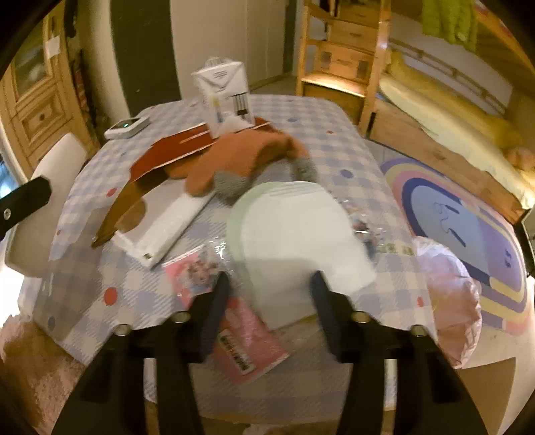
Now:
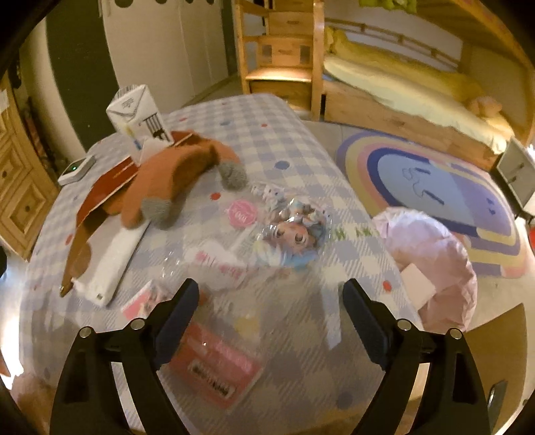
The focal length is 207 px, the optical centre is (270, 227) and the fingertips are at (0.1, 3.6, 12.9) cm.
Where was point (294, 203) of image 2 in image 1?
[355, 213]
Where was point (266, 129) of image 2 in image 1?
[332, 136]
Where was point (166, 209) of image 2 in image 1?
[241, 187]
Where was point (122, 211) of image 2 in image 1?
[188, 177]
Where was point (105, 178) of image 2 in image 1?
[168, 141]
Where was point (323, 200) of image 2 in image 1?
[380, 215]
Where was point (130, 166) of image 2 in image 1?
[201, 136]
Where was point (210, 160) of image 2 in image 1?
[283, 152]
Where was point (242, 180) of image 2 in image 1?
[315, 179]
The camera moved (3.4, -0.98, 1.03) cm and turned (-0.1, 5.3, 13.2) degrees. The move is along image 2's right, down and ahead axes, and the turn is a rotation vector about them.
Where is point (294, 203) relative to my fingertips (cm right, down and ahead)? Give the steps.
Same point in image 1: (355, 213)
Lens distortion: too large to triangulate
Estimated depth ≈ 15.9 cm
Right of the camera = (x - centre x) · depth / focal length = (294 - 270) · 15.9 / 207 = 1.8 cm
Down from the camera = (y - centre y) · depth / focal length = (203 - 227) · 15.9 / 207 = -1.8 cm
Offset = (right, down, depth) - fingertips = (1.8, -1.8, 15.9) - (0.1, 3.6, 12.9) = (1.7, -5.4, 3.0) cm
If I closed now, would that point be between the fingertips? no
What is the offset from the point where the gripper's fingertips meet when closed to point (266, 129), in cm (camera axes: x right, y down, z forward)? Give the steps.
Same point in image 1: (332, 136)
Lens distortion: too large to triangulate
Estimated depth ≈ 24.3 cm
Right of the camera ≈ -0.5 cm
Down from the camera ≈ -12.5 cm
Offset = (right, down, depth) - fingertips = (-0.5, -12.5, 24.3) - (0.1, 3.6, 12.9) = (-0.6, -16.1, 11.4) cm
If I closed now, would that point be between the fingertips? no
